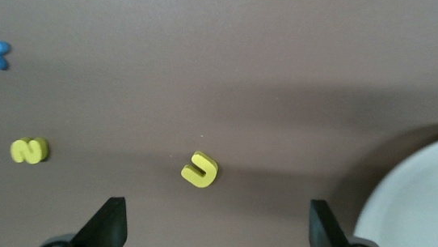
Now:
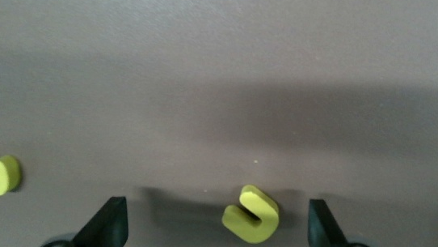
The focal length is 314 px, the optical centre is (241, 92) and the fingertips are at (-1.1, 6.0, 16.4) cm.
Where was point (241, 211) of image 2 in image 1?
[193, 168]
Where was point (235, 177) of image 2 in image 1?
[188, 146]
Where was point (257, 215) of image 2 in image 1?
[203, 169]
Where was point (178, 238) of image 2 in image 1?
[153, 187]
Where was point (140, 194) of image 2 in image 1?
[128, 160]
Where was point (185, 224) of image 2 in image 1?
[157, 177]
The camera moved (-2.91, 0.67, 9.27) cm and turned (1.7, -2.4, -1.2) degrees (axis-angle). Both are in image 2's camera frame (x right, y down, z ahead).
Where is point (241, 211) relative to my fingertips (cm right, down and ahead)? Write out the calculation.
Match in image 1: (193, 168)
Lens distortion: small
Without the rotation = (193, 168) rotated by (-1.7, 2.4, 1.2) degrees = (204, 177)
Disparity in x = 204 - 241 = -37 px
Pixels from centre = 204 - 241 = -37 px
Depth = (focal length * move right - pixels from centre * move ahead) / disparity = (314 * (-2.91) - (-37) * 9.27) / (-37) = (-913.74 - (-342.99)) / (-37) = -570.75 / (-37) = 15.4 cm
Right of the camera = (x - centre x) * depth / focal length = (241 - 241) * 15.4 / 314 = 0.0 cm
Down from the camera = (y - centre y) * depth / focal length = (211 - 92) * 15.4 / 314 = 5.8 cm
From the fingertips = (right, down, depth) - fingertips = (0.0, 5.8, 15.4) - (-1.1, 6.0, 16.4) = (1.1, -0.2, -1.0) cm
Is that point where the fingertips would close? yes
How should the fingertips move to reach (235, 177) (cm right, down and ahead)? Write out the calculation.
Match in image 1: (188, 146)
Lens distortion: small
Without the rotation = (188, 146) rotated by (-1.7, 2.4, 1.2) degrees = (200, 154)
Disparity in x = 200 - 235 = -35 px
Pixels from centre = 200 - 241 = -41 px
Depth = (focal length * move right - pixels from centre * move ahead) / disparity = (314 * (-2.91) - (-41) * 9.27) / (-35) = (-913.74 - (-380.07)) / (-35) = -533.67 / (-35) = 15.2 cm
Right of the camera = (x - centre x) * depth / focal length = (235 - 241) * 15.2 / 314 = -0.3 cm
Down from the camera = (y - centre y) * depth / focal length = (177 - 92) * 15.2 / 314 = 4.1 cm
From the fingertips = (right, down, depth) - fingertips = (-0.3, 4.1, 15.2) - (-1.1, 6.0, 16.4) = (0.8, -1.9, -1.2) cm
Is that point where the fingertips would close? no
